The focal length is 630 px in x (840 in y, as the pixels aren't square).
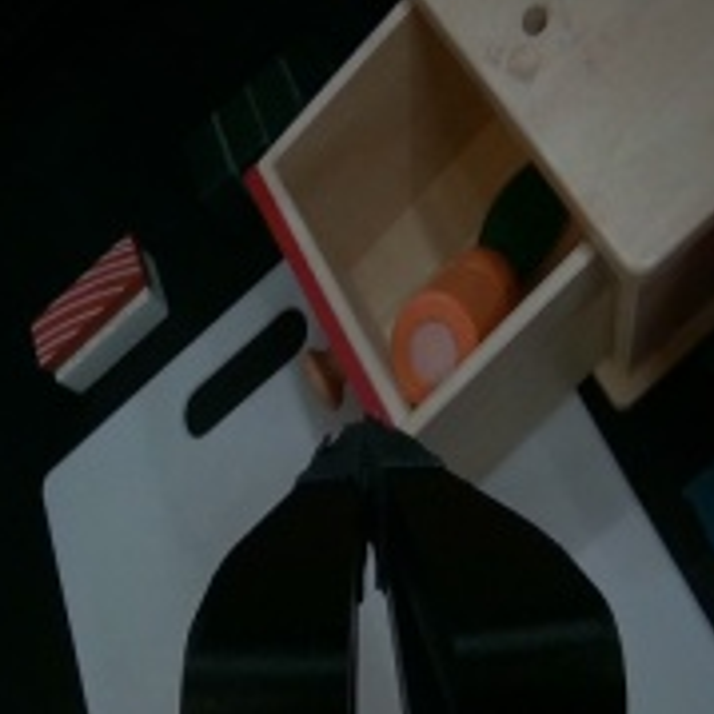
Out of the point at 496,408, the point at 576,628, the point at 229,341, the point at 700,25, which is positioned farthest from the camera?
the point at 229,341

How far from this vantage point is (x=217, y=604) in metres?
0.078

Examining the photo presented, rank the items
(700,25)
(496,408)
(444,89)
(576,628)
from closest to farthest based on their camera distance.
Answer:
(576,628) < (700,25) < (496,408) < (444,89)

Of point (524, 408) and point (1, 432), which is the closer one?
point (524, 408)

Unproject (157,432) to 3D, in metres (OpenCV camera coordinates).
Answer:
(-0.112, 0.032, 0.348)

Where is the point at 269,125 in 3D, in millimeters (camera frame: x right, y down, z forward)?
(-48, -94, 339)

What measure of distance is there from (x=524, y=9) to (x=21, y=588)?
1.114ft

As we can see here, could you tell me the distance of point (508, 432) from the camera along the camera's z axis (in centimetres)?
25.8

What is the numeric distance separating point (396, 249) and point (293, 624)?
0.839 feet

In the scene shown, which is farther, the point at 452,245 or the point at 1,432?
the point at 1,432

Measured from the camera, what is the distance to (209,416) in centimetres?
33.9

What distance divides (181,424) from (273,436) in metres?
0.058

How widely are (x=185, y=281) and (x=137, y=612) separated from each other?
0.145 meters

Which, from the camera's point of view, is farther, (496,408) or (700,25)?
(496,408)

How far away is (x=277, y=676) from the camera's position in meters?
0.070

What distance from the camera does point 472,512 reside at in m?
0.098

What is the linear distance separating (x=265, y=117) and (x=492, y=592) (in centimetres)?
29.7

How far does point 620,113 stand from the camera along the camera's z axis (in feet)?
0.634

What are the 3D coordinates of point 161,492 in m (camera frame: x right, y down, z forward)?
(-0.106, 0.055, 0.336)

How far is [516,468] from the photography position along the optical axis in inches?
10.88

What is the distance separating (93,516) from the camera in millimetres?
346

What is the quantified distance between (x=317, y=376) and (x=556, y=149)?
4.58 inches

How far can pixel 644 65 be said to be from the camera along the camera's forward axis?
0.194m
